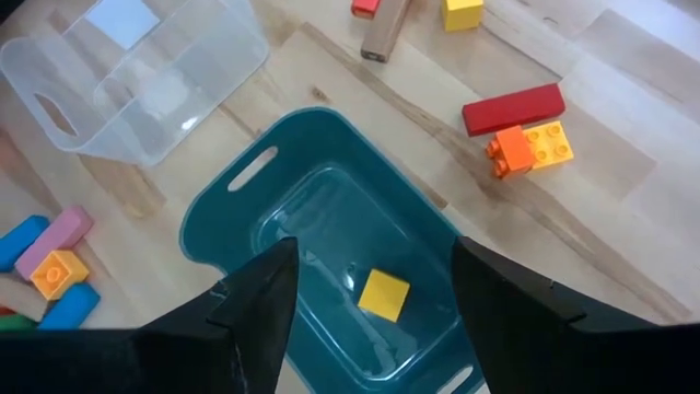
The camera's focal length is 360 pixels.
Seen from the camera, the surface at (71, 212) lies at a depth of 34.0 cm.
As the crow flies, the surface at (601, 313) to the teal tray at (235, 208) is 25.6 cm.
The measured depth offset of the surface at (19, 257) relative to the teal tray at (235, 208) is 6.2 cm.
